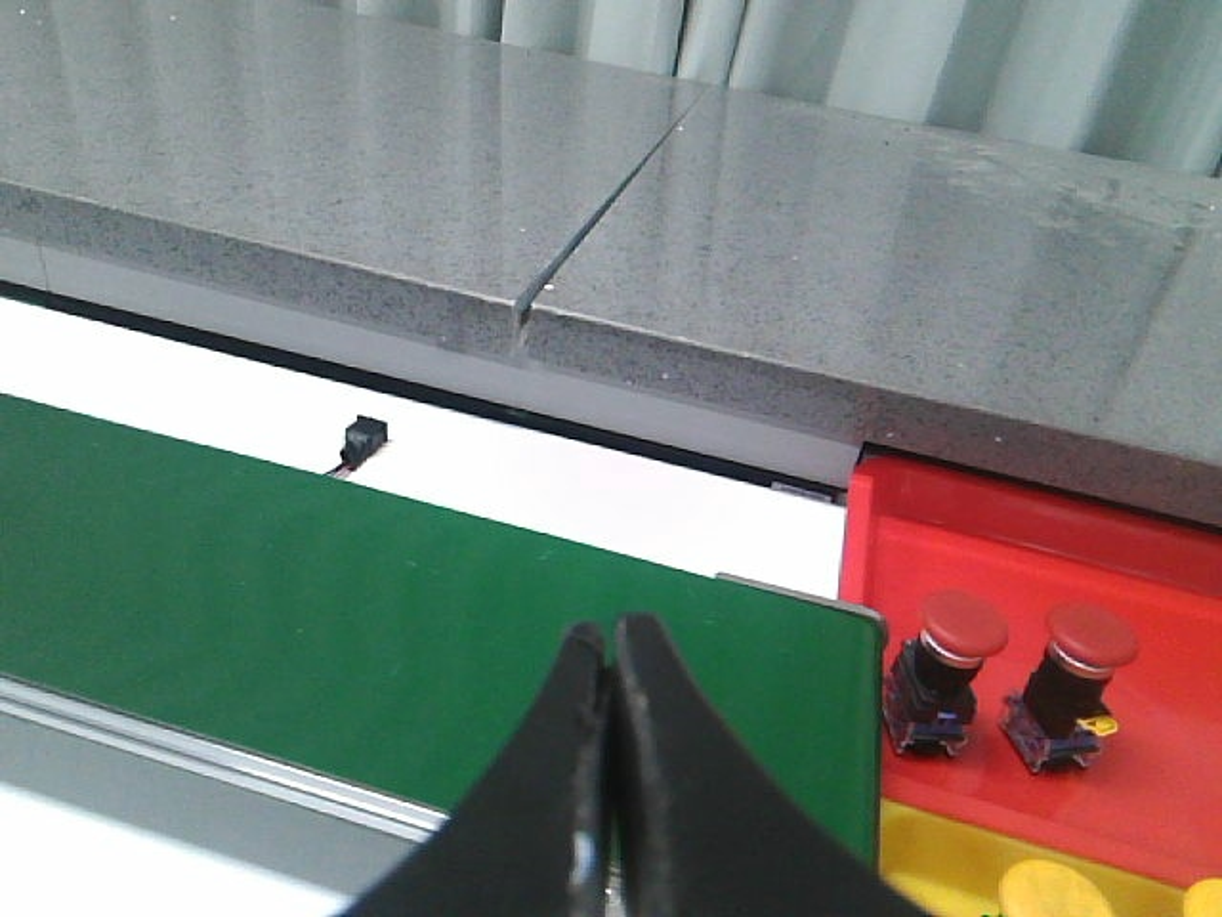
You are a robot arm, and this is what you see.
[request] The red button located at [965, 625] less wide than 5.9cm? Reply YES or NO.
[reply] YES.
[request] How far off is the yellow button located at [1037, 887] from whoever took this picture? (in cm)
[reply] 31.4
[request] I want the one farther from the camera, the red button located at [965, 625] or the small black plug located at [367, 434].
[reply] small black plug
